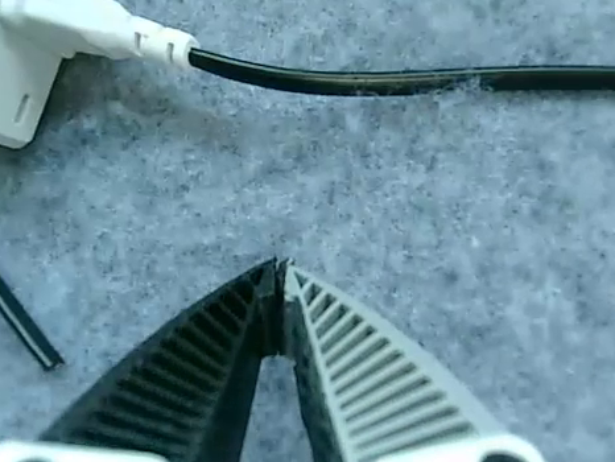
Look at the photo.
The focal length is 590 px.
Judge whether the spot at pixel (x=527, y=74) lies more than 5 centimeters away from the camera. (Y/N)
Y.

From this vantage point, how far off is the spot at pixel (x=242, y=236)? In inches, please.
Estimated at 5.2 inches.

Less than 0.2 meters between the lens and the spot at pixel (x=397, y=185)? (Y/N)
Y.

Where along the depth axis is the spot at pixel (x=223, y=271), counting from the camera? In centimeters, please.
It's roughly 13.4 centimeters from the lens.

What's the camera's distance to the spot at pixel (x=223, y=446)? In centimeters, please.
It's about 9.6 centimeters away.

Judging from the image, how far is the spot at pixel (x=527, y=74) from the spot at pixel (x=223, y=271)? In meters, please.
Just about 0.077 meters.

